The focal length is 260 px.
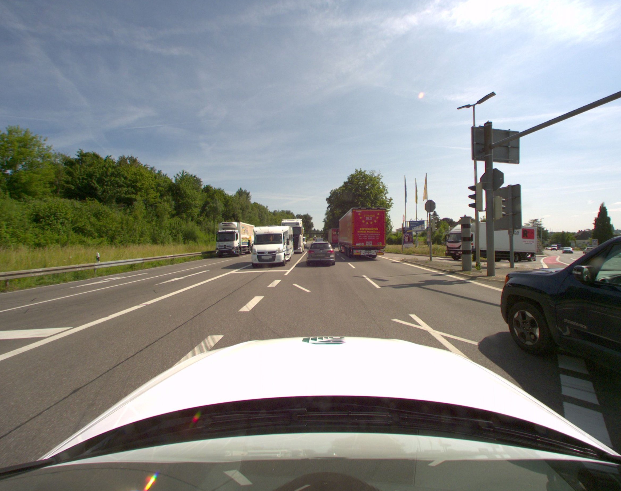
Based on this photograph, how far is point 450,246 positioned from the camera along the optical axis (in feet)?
79.1

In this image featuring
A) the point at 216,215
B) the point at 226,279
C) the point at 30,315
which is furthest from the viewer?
the point at 216,215

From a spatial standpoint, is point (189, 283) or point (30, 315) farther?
point (189, 283)

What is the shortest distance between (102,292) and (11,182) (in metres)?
33.2

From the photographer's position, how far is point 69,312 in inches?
265

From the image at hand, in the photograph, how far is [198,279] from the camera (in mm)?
11940

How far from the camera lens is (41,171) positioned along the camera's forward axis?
30642 millimetres

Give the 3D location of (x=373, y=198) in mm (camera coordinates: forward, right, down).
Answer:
(56907, 14187, -10387)

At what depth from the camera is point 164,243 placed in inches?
1604

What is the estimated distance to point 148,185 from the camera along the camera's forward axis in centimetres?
4545

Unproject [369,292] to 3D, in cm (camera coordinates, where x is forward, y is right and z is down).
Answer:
(751, 175, 135)

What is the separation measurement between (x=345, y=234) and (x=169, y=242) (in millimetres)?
31428

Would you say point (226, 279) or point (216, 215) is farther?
point (216, 215)

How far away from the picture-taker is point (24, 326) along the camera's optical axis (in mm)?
5660

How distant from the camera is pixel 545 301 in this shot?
3.03m

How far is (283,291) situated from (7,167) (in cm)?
3894

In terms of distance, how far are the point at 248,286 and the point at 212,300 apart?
2023 mm

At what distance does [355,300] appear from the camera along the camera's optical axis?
659cm

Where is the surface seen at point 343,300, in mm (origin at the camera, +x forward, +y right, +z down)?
(6580, 858, 1377)

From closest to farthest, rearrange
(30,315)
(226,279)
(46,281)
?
1. (30,315)
2. (226,279)
3. (46,281)

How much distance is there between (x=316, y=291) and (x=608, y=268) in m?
6.11

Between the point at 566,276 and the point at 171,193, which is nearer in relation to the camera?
the point at 566,276

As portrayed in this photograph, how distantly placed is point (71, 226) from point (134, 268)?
53.8 feet
